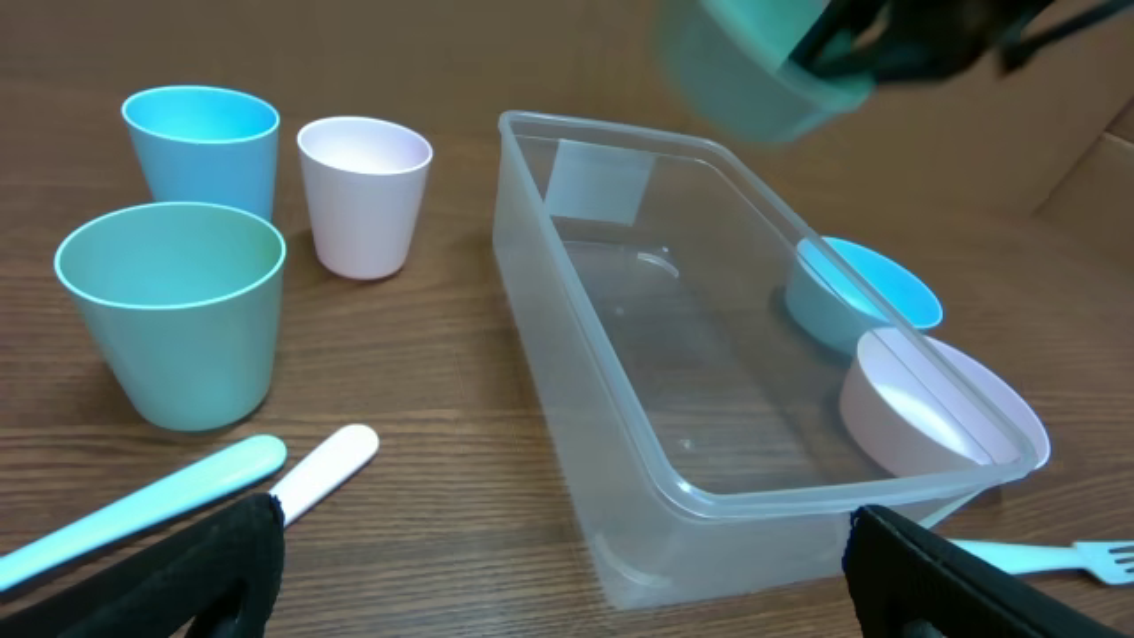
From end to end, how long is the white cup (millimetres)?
About 102 mm.
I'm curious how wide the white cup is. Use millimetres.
About 64 mm.
